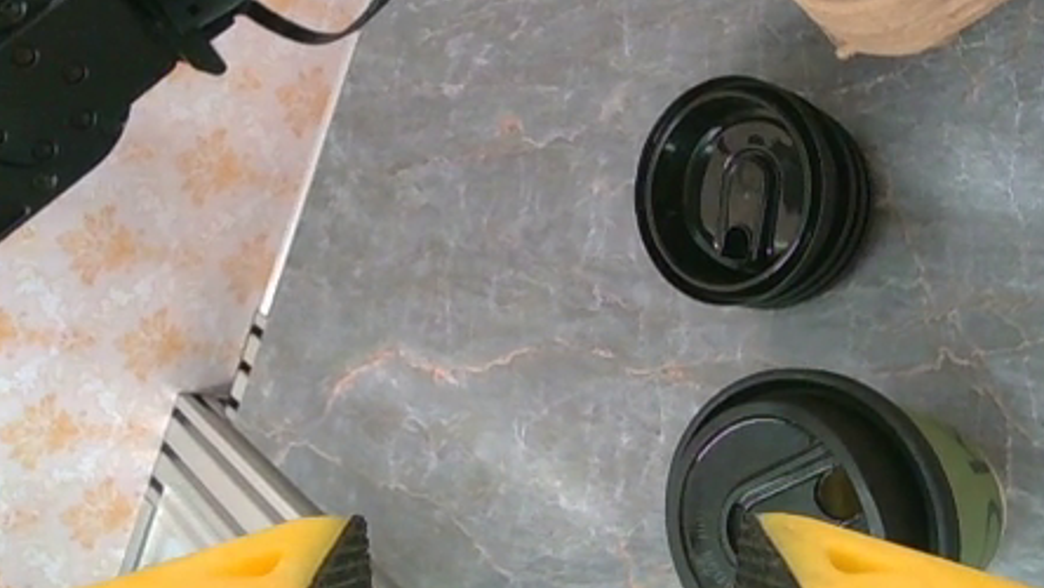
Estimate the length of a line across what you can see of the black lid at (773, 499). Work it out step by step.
Physical size ≈ 8.3 cm
Opposite edges: (671, 546), (917, 435)
Size in pixels = sqrt((917 - 671)^2 + (546 - 435)^2) = 270 px
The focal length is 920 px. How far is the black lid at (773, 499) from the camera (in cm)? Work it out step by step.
Depth = focal length * physical size / size in pixels = 920 * 8.3 / 270 = 28.3 cm
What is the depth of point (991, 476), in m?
0.328
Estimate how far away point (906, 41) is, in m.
0.325
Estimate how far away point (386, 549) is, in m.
0.539
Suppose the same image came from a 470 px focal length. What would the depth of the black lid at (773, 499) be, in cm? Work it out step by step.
Depth = focal length * physical size / size in pixels = 470 * 8.3 / 270 = 14.4 cm
